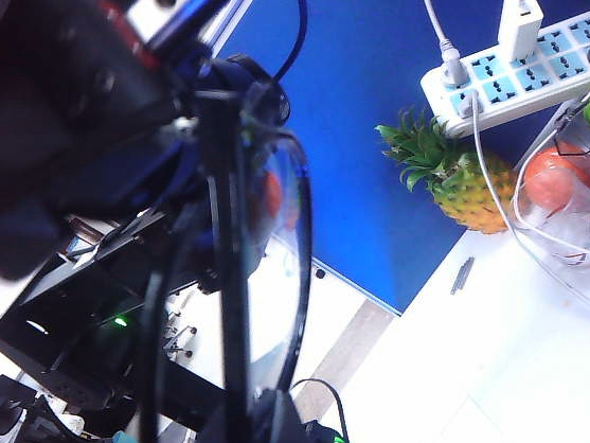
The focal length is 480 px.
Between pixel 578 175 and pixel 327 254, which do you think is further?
pixel 327 254

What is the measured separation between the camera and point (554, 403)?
18.37 inches

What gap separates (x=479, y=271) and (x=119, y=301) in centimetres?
49.2

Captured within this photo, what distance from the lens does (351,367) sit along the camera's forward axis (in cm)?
226.8

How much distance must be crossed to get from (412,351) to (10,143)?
657mm

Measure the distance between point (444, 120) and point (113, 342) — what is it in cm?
45.9

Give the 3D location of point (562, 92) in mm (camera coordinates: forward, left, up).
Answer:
(583, -326, 157)

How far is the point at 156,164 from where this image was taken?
4.84 inches

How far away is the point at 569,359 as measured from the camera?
47.7 centimetres

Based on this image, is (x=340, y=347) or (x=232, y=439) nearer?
(x=232, y=439)

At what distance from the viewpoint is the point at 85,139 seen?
0.362 feet

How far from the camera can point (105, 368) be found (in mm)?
396

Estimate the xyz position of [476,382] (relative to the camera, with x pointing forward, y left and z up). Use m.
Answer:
(0.562, -0.211, -0.187)

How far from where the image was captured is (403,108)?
2.171 ft

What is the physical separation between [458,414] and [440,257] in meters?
0.243

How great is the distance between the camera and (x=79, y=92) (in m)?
0.118

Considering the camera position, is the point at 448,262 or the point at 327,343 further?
the point at 327,343
